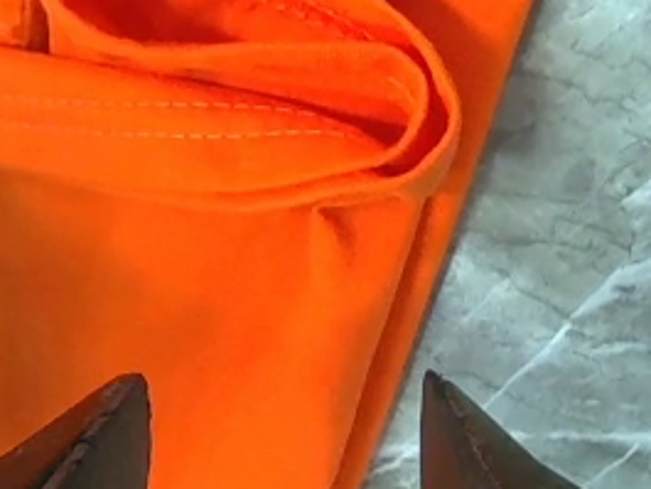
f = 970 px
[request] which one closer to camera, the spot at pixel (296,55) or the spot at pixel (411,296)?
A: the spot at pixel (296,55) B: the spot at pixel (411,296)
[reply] A
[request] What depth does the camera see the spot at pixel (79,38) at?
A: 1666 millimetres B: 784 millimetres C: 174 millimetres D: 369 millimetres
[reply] C
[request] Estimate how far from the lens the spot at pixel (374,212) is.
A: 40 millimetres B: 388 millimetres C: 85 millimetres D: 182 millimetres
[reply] D
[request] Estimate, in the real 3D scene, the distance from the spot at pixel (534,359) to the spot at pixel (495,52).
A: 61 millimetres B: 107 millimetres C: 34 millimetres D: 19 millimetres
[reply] A
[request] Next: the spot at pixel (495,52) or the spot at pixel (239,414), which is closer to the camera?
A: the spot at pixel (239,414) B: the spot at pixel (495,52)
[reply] B
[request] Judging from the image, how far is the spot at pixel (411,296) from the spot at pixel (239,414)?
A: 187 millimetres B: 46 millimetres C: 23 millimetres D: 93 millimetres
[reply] B
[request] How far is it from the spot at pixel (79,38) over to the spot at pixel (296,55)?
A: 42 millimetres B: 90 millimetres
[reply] A
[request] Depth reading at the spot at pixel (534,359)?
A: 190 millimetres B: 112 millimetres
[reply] A
